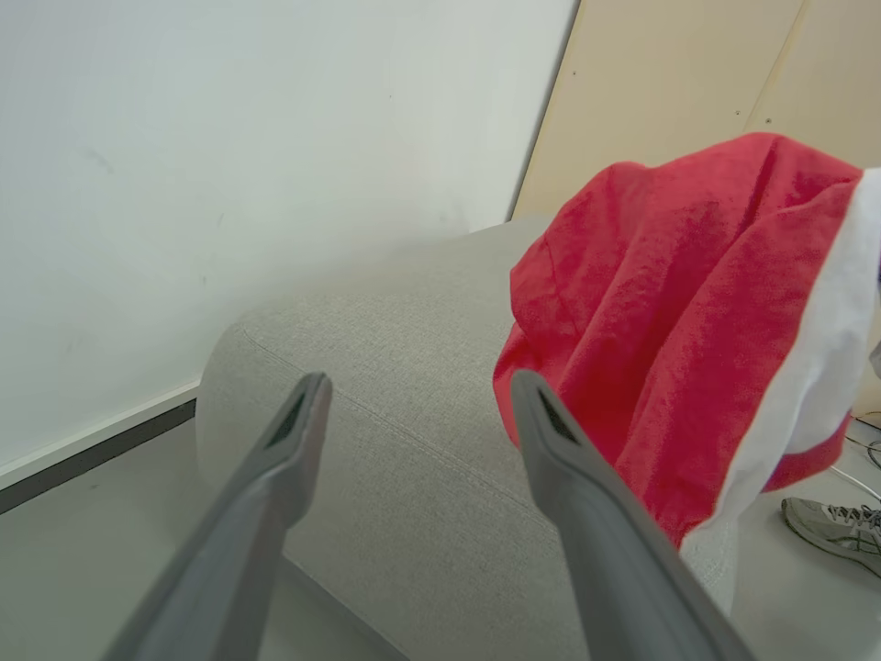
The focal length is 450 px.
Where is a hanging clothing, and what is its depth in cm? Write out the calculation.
Position in the image: (668, 304)
Endpoints: (565, 205), (849, 413)
Apparent size = √((849 − 565)² + (413 − 205)²) = 352 px
Physical size ≈ 15.7 cm
Depth = focal length × physical size / apparent size = 450 × 15.7 / 352 = 20.1 cm
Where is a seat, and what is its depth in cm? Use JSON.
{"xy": [373, 349], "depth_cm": 45.6}
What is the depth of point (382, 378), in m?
0.431
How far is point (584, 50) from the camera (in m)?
1.314
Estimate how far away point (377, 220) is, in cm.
100.7
